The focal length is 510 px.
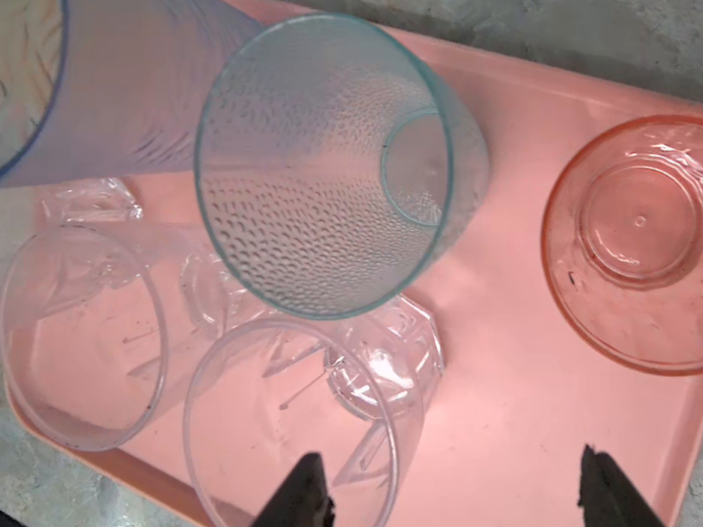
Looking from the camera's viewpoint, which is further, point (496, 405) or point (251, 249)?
point (496, 405)

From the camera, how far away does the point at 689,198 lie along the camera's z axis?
0.636 feet

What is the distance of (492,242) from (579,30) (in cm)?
10.1

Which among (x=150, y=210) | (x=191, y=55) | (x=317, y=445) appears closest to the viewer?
(x=191, y=55)

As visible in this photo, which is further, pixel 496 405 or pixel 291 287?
pixel 496 405

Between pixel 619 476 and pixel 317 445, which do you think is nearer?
pixel 619 476

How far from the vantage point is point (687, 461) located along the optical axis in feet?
0.67

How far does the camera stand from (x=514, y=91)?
0.21 metres

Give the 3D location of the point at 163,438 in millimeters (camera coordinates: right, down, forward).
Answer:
(-104, 92, 335)

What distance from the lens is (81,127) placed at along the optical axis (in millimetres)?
151

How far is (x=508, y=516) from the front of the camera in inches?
10.03

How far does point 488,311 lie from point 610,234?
0.07 meters

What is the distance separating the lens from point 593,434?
23.1cm

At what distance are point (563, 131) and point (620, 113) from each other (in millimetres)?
24

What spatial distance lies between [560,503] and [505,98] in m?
0.18

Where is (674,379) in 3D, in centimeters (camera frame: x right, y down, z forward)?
(14.4, 4.9, 21.1)

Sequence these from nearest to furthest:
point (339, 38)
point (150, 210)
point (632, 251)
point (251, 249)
point (339, 38) < point (251, 249) < point (632, 251) < point (150, 210)

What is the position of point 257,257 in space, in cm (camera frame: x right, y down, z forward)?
(-2.5, -0.2, 15.4)

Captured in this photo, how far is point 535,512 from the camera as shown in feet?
0.82

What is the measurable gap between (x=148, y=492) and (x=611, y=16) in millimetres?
344

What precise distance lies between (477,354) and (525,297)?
36mm

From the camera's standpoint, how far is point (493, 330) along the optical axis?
245mm

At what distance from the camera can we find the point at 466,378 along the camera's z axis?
10.00 inches
